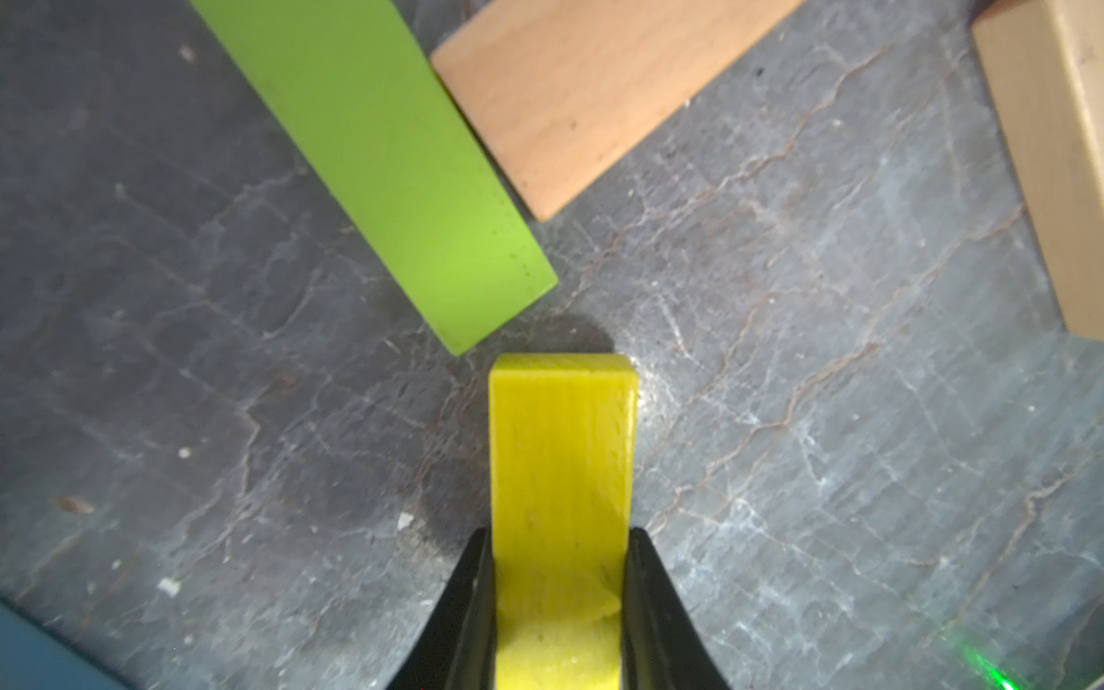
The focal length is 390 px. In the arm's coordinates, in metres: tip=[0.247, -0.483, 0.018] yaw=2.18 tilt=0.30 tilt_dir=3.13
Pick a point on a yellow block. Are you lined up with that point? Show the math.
Yellow block: at (561, 453)
Going straight down, the gripper lands at: (557, 552)
Error right in the picture ≈ -0.001 m
Error up in the picture ≈ 0.032 m
Picture right, in the arm's axes = (cos(yaw), sin(yaw)) = (cos(2.18), sin(2.18)) = (-0.572, 0.820)
Picture up, in the arm's axes = (-sin(yaw), cos(yaw)) = (-0.820, -0.572)
Move = error right · picture right + error up · picture up = -0.001 · (-0.572, 0.820) + 0.032 · (-0.820, -0.572) = (-0.026, -0.019) m
Goal = tip + move = (0.247, -0.483) + (-0.026, -0.019) = (0.221, -0.502) m
Length of the move = √((-0.026)² + (-0.019)²) = 0.032 m
Lined up (within 0.02 m)? 0.032 ≥ 0.02, so no
